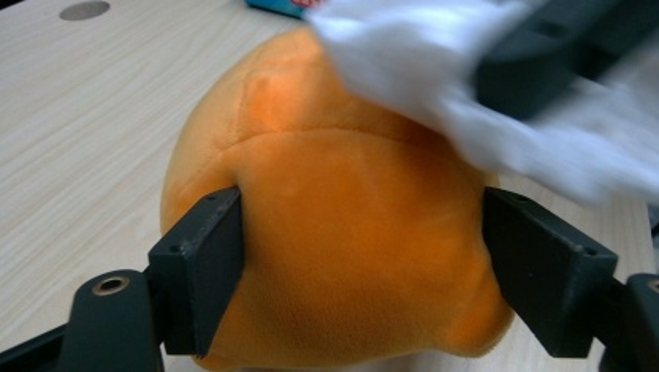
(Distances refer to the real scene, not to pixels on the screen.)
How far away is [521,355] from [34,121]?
336 millimetres

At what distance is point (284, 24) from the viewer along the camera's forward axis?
1.100ft

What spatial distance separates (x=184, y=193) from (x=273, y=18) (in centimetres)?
30.5

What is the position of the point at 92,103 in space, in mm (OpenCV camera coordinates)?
(-180, -63, 260)

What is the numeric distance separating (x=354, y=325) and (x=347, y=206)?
29 millimetres

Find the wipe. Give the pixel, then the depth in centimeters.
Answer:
(407, 67), 5.8 centimeters

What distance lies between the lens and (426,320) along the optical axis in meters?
0.082

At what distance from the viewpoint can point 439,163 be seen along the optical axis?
0.081m

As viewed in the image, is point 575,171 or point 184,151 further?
point 184,151

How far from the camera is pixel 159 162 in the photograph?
0.722 feet

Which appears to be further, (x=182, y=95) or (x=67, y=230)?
(x=182, y=95)

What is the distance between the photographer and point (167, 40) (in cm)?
32.0

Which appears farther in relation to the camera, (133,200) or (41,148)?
(41,148)

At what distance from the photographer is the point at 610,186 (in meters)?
0.064

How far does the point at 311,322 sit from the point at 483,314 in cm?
4.3

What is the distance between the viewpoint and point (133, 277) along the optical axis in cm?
6.2

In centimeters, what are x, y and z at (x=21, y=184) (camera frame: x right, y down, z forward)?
(-18.9, -0.1, 21.1)

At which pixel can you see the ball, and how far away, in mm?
(344, 233), 80 mm

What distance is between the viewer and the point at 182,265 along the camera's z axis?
0.062 metres
